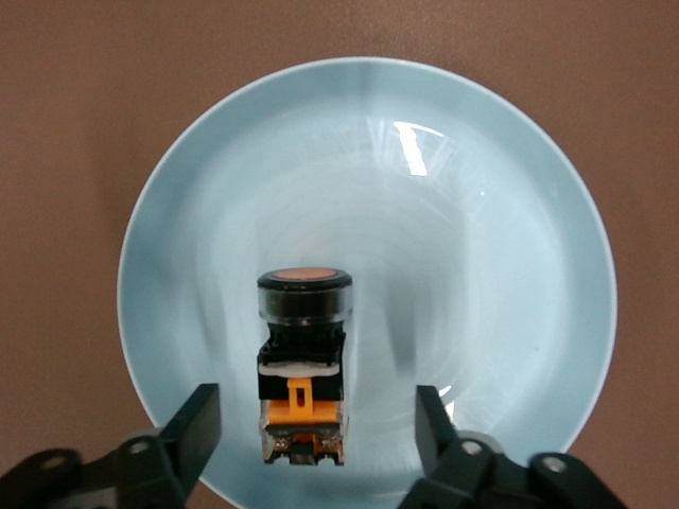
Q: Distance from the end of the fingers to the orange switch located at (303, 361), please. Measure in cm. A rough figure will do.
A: 4
